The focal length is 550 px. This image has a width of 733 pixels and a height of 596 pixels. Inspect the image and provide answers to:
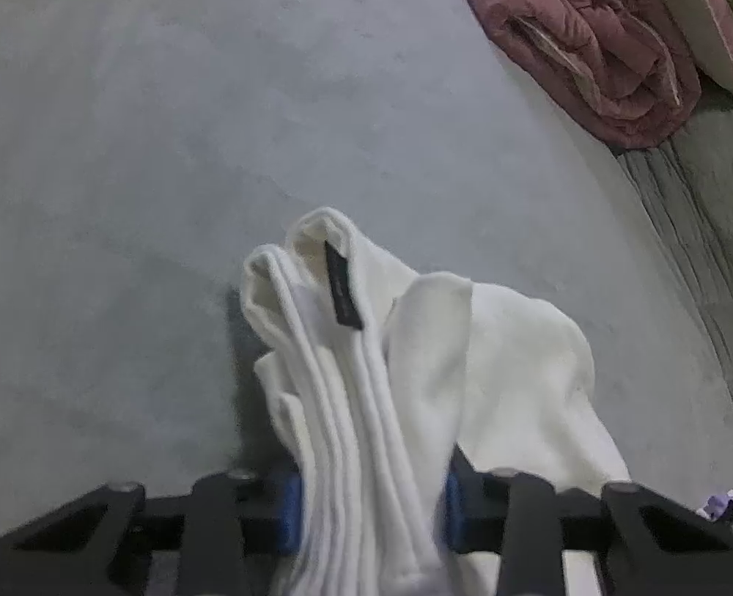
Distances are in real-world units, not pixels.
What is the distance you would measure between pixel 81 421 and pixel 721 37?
1.075 metres

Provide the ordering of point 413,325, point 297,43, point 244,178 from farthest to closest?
point 297,43
point 244,178
point 413,325

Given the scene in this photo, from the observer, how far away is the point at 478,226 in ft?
1.195

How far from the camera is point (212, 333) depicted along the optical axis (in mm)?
172

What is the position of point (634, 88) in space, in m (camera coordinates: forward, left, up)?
(0.893, -0.498, 0.397)

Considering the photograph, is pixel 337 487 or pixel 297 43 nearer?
pixel 337 487

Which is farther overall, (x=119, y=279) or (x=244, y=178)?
(x=244, y=178)

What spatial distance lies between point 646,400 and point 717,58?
77.6 centimetres

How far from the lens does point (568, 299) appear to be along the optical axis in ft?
1.377

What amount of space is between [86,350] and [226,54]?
0.603 feet

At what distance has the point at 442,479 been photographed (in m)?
0.124

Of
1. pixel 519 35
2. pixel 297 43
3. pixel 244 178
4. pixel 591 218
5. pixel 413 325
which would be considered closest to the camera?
pixel 413 325

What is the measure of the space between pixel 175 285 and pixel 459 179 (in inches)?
10.18

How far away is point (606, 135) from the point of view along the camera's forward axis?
0.955 meters

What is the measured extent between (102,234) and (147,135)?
53mm

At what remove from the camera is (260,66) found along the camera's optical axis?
27.4 centimetres

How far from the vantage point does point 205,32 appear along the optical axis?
10.04 inches

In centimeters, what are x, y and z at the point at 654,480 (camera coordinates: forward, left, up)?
(38.6, -23.4, -14.6)

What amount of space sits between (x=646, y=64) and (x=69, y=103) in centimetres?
97.5

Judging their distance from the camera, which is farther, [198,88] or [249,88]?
[249,88]

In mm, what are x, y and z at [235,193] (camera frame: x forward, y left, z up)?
(212, 52, 41)

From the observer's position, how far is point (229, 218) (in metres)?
0.203

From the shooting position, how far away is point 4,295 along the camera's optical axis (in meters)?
0.127
